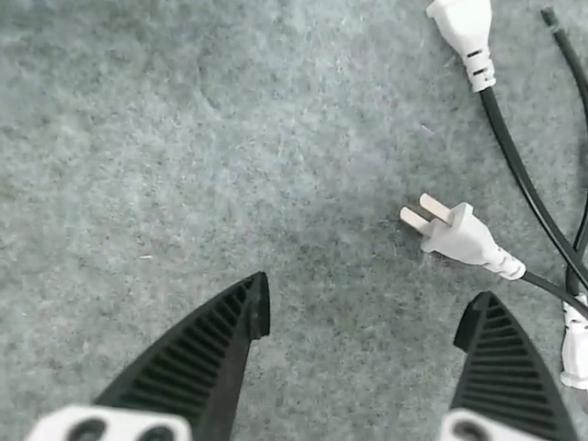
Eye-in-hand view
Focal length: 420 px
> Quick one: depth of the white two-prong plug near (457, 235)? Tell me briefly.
Estimated at 159mm.
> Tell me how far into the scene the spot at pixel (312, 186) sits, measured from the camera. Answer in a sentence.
The camera is 169mm from the spot at pixel (312, 186).
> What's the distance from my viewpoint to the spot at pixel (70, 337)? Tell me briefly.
Roughly 157mm from the viewpoint.
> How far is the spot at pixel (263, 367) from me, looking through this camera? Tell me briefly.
169mm, roughly.
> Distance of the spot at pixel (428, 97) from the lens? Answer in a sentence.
The camera is 175mm from the spot at pixel (428, 97).
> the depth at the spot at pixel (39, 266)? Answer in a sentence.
It's about 155mm away.
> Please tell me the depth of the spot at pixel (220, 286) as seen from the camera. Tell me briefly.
165mm, roughly.
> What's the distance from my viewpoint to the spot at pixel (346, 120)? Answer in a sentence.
The spot at pixel (346, 120) sits about 170mm away.
